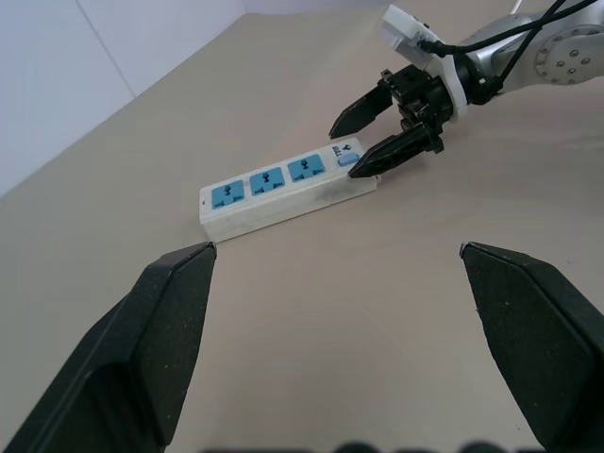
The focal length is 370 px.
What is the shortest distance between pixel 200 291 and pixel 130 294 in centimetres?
2.2

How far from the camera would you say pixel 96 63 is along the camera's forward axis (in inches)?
24.65

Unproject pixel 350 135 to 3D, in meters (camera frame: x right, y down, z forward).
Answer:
(0.058, -0.110, 0.439)

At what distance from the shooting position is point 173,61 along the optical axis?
2.476 feet

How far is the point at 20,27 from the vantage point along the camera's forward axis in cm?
52.9

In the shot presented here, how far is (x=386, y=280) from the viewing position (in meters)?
0.300

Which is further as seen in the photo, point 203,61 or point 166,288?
point 203,61

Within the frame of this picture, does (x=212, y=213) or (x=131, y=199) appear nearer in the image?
(x=212, y=213)

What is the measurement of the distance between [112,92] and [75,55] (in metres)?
0.081

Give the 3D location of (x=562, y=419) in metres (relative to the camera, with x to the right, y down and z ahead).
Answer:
(0.046, 0.034, 0.065)

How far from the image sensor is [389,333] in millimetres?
268

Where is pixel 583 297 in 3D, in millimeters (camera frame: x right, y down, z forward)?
(52, 13, 67)

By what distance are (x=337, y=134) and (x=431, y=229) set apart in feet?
0.536

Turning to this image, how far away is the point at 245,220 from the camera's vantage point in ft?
1.223

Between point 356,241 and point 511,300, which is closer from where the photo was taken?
point 511,300

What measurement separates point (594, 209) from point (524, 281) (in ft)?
0.961

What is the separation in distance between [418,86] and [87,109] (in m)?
0.569

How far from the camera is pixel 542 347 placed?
2.73 inches

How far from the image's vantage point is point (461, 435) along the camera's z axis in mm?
212

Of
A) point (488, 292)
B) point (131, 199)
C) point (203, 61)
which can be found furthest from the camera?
point (203, 61)

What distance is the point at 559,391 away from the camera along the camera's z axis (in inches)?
2.57

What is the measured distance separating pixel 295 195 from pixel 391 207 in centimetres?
9.2

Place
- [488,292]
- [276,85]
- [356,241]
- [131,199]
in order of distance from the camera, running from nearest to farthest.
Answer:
[488,292]
[356,241]
[131,199]
[276,85]
